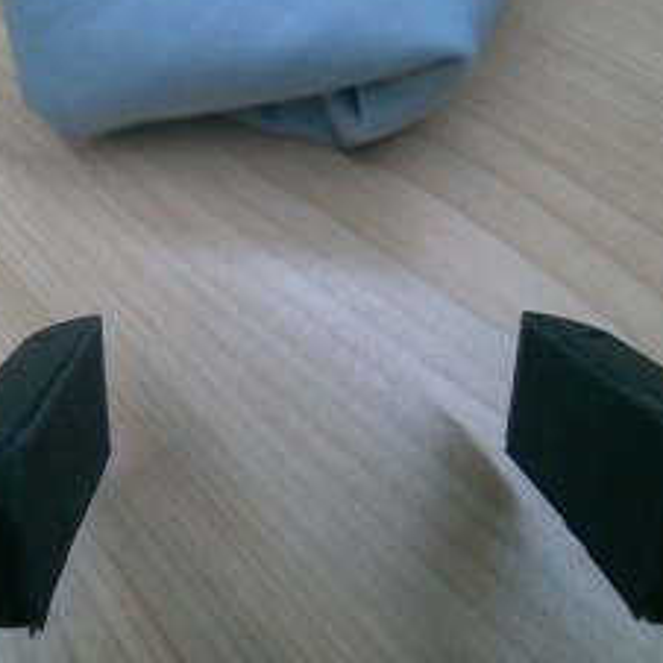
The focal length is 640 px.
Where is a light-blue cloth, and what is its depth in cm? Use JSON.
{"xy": [321, 48], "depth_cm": 11.0}
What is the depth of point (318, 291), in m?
0.124
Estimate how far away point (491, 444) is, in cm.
10.9
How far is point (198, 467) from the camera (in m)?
0.108
